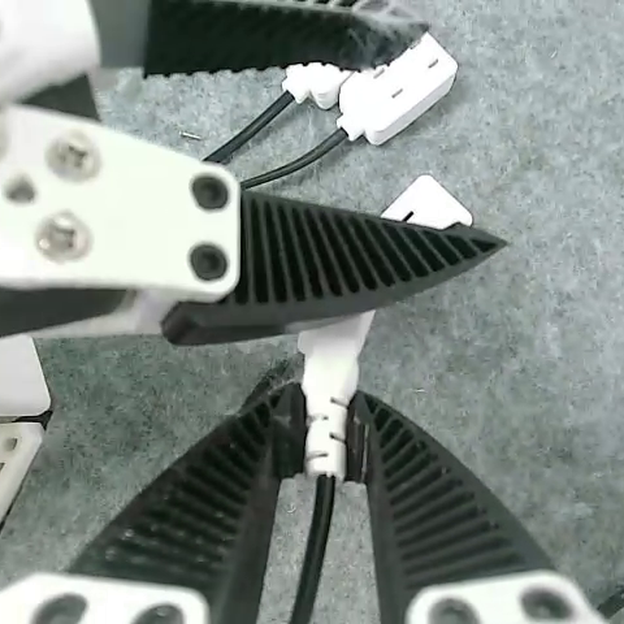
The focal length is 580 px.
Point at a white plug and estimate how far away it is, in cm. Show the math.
Pixel: (385, 98)
Edge pixels: (343, 128), (445, 52)
Size in pixels = √((445 - 343)² + (128 - 52)²) = 127 px
Actual size ≈ 5.6 cm
Distance from the camera = focal length · actual size / size in pixels = 580 · 5.6 / 127 = 25.6 cm
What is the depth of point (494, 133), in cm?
27.6
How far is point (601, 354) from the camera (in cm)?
25.8
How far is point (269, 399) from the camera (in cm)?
12.4
